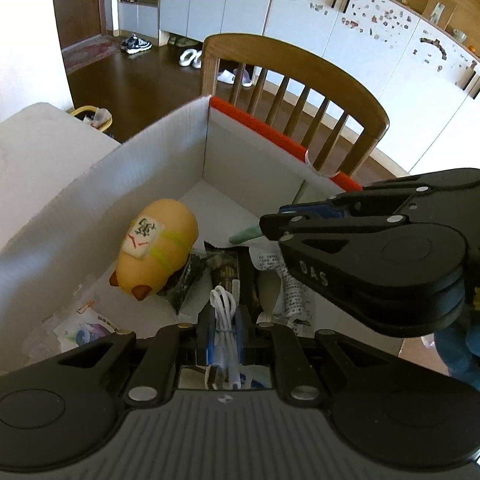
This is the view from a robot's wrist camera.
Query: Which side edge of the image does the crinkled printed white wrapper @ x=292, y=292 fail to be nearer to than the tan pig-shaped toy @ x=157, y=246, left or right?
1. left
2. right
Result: 1.
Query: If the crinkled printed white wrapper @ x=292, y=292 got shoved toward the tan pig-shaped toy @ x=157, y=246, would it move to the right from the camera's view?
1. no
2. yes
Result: 1.
